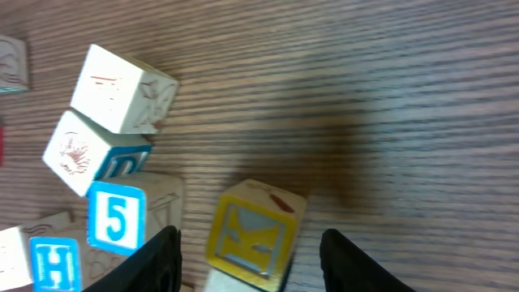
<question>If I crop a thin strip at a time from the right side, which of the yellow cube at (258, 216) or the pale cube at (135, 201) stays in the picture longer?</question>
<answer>the pale cube</answer>
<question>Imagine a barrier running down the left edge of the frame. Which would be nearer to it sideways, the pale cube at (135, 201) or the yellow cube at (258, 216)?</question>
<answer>the pale cube</answer>
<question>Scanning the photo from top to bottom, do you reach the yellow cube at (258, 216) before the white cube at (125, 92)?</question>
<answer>no</answer>
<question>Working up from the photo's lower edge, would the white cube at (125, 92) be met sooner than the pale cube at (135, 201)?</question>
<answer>no</answer>
